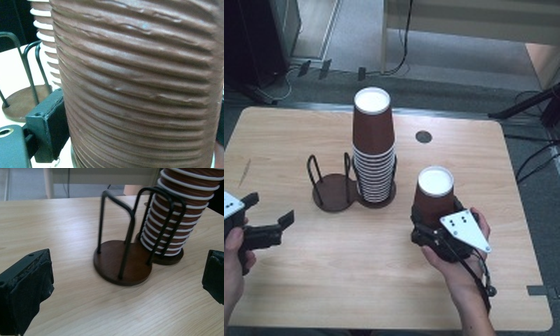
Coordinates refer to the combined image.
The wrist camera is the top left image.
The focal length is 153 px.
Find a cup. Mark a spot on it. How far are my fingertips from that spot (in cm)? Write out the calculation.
Where the fingertips would meet: pixel (138, 92), depth ≈ 11.2 cm
Cup: pixel (143, 84), depth ≈ 4.5 cm
Ahead = object depth - fingertip depth = 4.5 - 11.2 = -6.7 cm
Right of the fingertips ≈ -0.4 cm
Down from the fingertips ≈ -0.6 cm
Total distance = sqrt(ahead^2 + right^2 + down^2) = sqrt((-6.7)^2 + (-0.4)^2 + (-0.6)^2) = 6.7 cm
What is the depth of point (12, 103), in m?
0.273
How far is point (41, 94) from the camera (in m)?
0.299
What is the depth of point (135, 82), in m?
0.045
